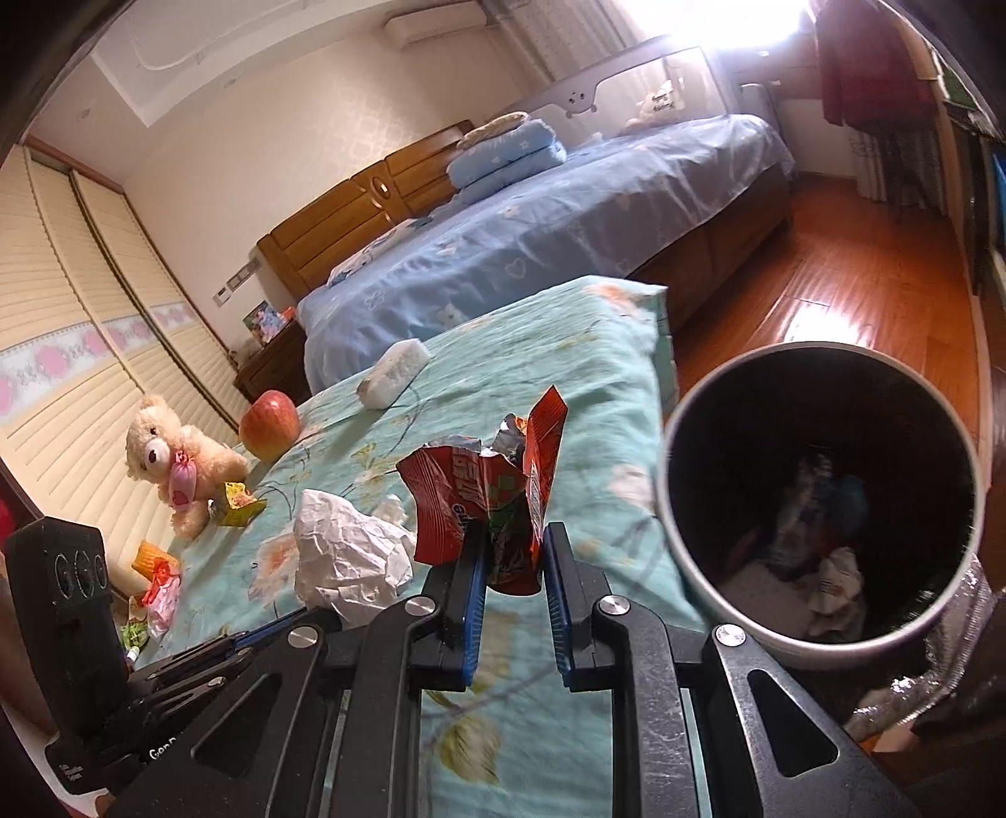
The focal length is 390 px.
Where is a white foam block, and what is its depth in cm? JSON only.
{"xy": [407, 359], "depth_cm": 38.6}
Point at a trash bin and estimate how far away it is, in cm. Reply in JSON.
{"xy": [739, 435], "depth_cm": 23.3}
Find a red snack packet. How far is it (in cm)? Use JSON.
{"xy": [456, 481], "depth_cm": 12.0}
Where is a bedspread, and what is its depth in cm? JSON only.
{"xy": [515, 745], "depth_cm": 11.1}
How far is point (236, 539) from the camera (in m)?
0.36
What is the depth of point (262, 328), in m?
1.91
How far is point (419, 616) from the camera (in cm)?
7.5
